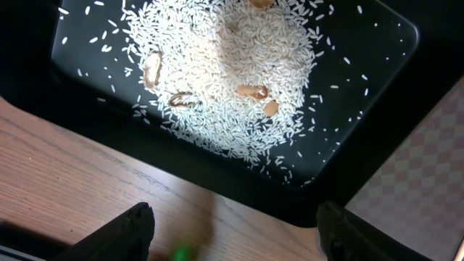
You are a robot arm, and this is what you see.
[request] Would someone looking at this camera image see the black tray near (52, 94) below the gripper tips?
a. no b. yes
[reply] a. no
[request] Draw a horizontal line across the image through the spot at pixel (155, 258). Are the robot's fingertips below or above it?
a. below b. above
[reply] b. above
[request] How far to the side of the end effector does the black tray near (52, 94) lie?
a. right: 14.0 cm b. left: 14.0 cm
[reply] b. left: 14.0 cm
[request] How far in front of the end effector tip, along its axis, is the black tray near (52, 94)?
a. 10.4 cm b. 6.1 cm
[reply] a. 10.4 cm
